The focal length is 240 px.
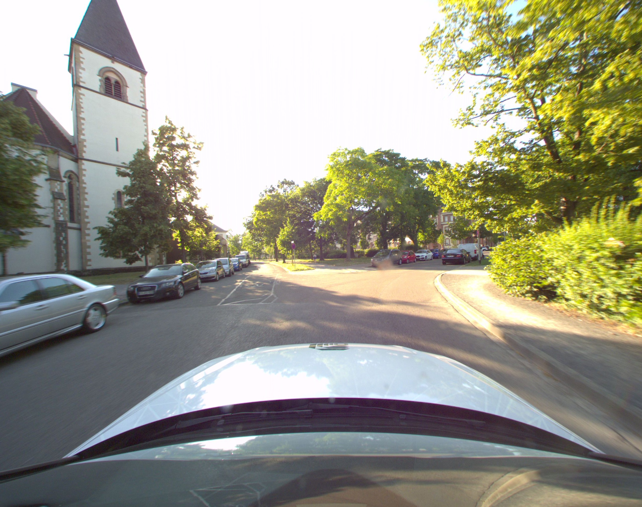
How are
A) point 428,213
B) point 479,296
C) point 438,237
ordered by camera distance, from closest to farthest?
point 479,296 < point 428,213 < point 438,237

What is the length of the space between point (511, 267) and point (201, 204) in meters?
27.0

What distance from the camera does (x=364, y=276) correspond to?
562 inches

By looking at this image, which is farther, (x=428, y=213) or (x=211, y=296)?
(x=428, y=213)

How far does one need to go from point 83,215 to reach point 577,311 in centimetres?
3648

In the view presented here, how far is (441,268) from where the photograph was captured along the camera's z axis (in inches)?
687

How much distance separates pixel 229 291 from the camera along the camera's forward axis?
1064 centimetres

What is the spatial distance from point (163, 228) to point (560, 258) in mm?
19974

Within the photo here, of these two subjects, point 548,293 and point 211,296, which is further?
point 211,296

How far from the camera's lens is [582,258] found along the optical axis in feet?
14.3

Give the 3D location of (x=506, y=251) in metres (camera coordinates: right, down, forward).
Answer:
(5.20, -0.02, 6.89)

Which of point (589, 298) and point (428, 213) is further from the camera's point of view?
point (428, 213)

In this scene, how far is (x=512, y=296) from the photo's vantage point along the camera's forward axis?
21.3 feet

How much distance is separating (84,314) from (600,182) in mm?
14339

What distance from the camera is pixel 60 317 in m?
4.59

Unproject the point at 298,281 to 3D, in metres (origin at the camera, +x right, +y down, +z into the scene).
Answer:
(-1.48, 1.60, 13.33)

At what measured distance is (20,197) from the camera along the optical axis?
702 centimetres

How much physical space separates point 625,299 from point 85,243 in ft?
119

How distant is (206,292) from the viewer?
1094 cm

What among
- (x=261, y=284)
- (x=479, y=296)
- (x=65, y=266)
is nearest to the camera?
(x=479, y=296)

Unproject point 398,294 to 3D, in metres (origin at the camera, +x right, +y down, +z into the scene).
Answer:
(2.51, 1.45, 8.25)

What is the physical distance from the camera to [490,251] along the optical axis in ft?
24.5

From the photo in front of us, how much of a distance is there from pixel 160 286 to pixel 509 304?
11.1 m
